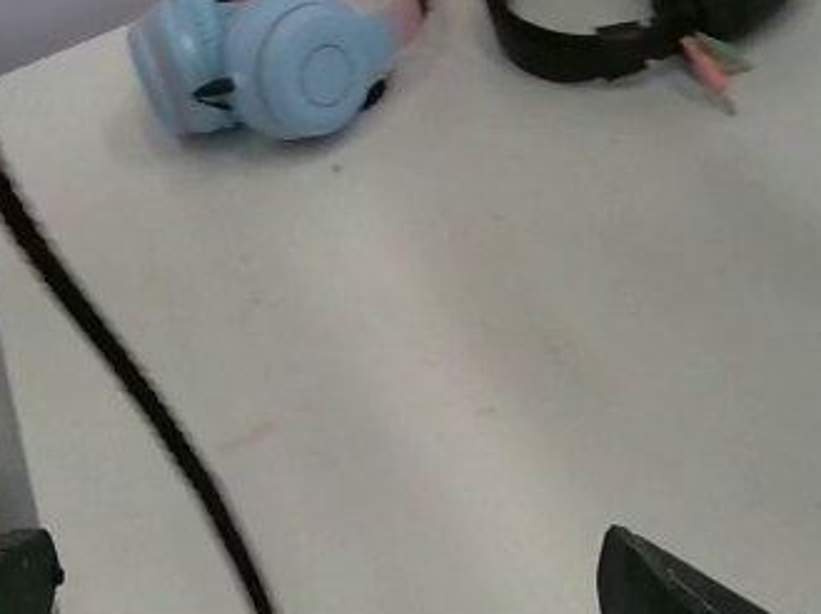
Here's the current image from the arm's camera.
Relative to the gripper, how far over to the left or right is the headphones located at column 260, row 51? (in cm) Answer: Left by 5.2 cm.
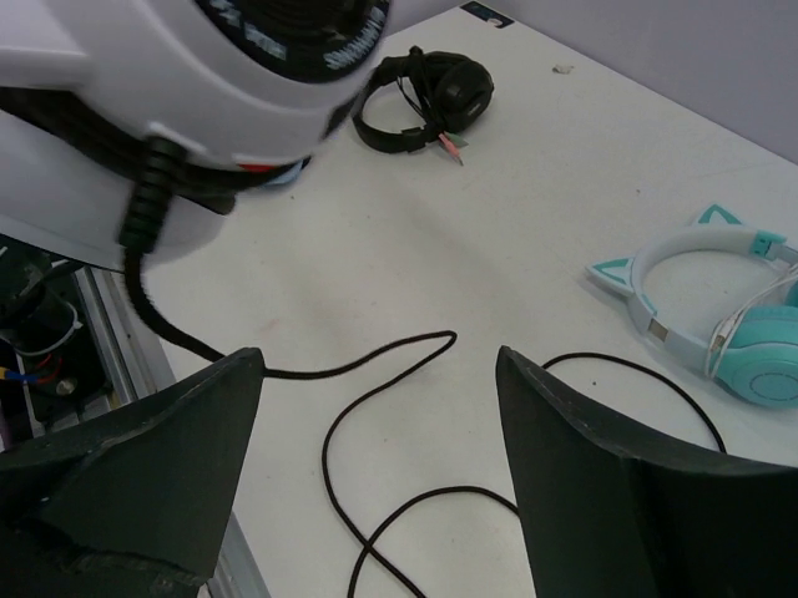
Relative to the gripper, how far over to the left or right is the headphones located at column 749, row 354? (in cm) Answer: Right by 27.2 cm.
